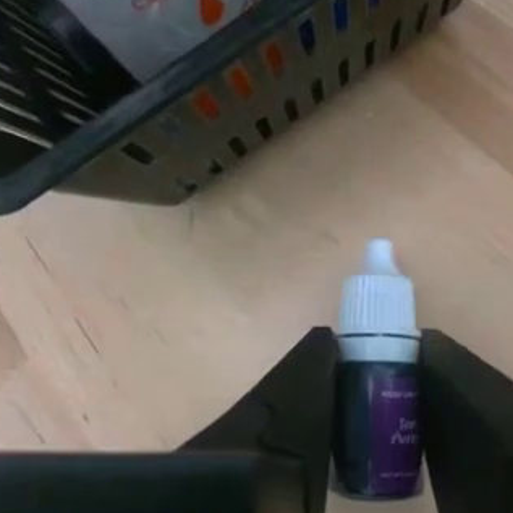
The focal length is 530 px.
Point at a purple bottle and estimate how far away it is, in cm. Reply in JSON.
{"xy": [381, 389], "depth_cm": 9.0}
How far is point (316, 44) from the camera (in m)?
0.088
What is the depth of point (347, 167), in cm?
11.7
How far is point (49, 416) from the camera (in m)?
0.116
